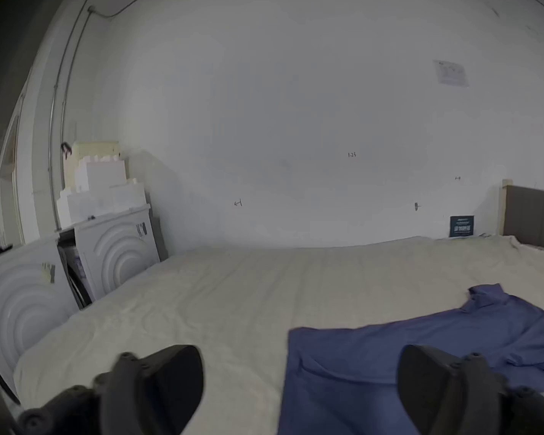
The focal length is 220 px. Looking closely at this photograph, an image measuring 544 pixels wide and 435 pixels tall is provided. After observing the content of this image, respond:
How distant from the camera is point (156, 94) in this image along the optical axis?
1257 mm

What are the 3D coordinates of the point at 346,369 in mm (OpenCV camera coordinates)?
(129, 270, 303)

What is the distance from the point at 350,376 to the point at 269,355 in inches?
6.69

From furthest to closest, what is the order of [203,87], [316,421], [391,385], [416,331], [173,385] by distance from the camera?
[203,87], [416,331], [391,385], [316,421], [173,385]

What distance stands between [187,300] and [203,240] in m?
0.715

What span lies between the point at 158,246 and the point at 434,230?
1.769 m

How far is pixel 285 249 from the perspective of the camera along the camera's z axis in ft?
3.592

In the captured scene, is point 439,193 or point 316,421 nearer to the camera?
point 316,421

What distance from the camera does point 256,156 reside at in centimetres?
115.6

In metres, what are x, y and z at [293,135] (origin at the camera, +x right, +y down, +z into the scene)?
(0.105, -0.432, 1.086)

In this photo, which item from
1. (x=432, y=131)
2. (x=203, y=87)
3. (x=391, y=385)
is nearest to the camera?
(x=391, y=385)

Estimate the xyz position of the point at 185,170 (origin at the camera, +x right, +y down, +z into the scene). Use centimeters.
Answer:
(-54.6, -30.0, 128.9)

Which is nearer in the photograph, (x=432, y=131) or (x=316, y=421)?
(x=316, y=421)

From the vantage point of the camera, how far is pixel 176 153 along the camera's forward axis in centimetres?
128.5

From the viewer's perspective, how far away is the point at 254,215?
121.6cm

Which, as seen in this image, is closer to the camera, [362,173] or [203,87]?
[362,173]

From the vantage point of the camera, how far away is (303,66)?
99.9 centimetres

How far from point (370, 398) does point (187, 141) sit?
4.731 feet

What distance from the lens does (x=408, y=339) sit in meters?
0.330

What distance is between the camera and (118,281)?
0.940 metres

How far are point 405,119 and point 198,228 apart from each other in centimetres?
134.6

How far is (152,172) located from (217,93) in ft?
2.219

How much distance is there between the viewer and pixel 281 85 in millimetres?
1051
